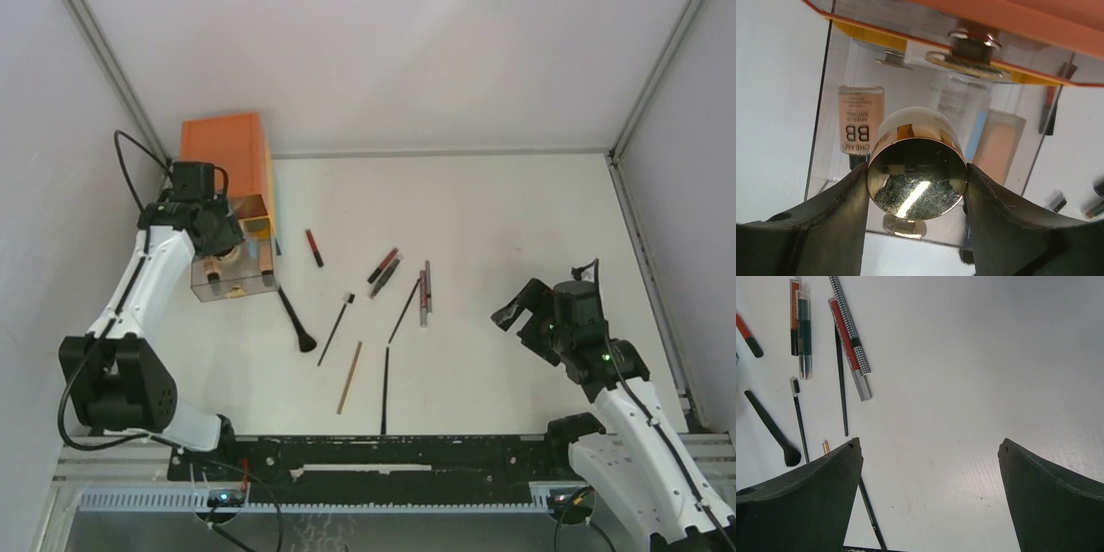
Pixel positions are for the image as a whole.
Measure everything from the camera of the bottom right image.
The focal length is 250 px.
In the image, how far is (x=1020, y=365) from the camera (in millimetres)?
208

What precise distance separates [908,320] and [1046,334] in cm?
13.8

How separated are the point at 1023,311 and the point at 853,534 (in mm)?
415

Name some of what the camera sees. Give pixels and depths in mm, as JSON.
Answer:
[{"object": "checked pencil", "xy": [853, 333], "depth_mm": 304}]

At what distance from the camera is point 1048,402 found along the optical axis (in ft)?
0.661

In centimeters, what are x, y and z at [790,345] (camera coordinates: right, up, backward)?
(-20.3, 10.8, -39.8)

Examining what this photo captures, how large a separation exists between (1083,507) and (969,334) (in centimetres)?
19.0

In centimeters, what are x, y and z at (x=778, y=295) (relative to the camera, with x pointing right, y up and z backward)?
(-21.5, 18.0, -38.5)

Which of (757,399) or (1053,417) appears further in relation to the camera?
(757,399)

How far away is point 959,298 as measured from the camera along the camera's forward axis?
8.88 inches

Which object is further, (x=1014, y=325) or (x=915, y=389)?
(x=915, y=389)

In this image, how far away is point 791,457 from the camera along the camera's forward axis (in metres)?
0.456

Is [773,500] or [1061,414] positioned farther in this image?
[1061,414]

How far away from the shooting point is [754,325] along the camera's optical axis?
44.7cm

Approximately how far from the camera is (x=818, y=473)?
0.094 metres

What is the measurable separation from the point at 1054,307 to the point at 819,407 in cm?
34.1

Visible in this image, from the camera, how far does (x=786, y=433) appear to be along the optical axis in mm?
470

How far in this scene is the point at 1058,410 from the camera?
19.8 cm
